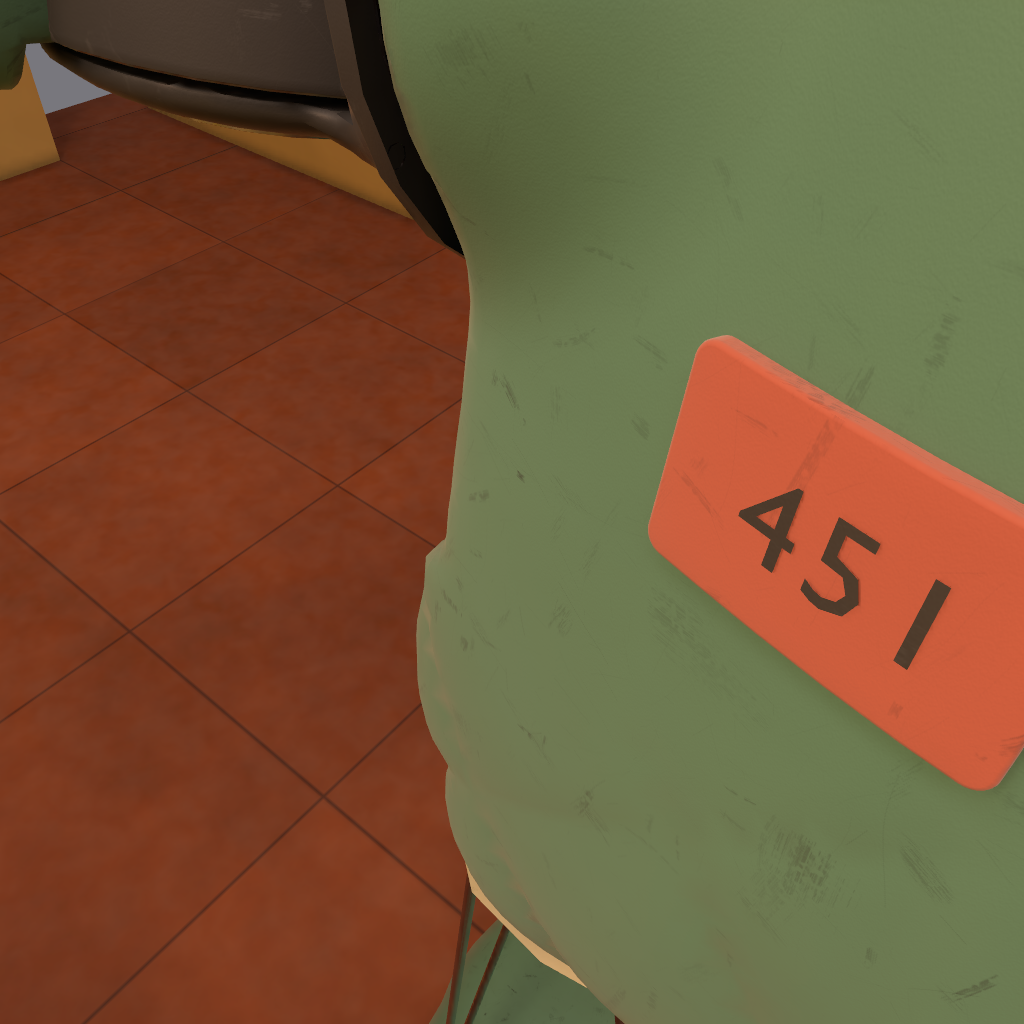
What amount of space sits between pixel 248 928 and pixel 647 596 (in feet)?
3.459

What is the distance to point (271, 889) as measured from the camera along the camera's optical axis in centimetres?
109.5

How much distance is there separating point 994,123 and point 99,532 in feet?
5.206

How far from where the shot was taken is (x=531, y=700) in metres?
0.217

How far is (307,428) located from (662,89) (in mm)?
1635

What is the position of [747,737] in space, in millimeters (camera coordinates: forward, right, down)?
(163, 42, 40)

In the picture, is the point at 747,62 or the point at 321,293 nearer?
the point at 747,62

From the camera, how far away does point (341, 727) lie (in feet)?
4.119

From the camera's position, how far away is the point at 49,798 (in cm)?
117.3

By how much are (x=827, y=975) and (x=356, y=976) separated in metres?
0.987

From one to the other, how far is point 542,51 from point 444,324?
1.876 meters

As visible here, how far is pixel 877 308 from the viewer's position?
0.399ft

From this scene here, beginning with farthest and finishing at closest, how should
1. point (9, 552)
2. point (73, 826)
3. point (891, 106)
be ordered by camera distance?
point (9, 552) > point (73, 826) > point (891, 106)

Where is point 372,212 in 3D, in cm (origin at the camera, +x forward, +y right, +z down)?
(233.7, -35.3, -75.8)

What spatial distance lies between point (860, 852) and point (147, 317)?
6.746 ft

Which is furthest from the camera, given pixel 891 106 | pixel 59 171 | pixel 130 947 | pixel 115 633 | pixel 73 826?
pixel 59 171

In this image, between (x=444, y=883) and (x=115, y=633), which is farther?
(x=115, y=633)

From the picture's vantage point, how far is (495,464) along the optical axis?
0.203m

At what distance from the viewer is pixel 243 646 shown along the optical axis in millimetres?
1351

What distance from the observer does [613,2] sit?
0.127 m

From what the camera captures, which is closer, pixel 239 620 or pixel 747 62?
pixel 747 62

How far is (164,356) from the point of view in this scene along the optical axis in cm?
187.0

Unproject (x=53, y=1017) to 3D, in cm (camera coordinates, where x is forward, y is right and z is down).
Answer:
(99.1, -49.2, 54.2)
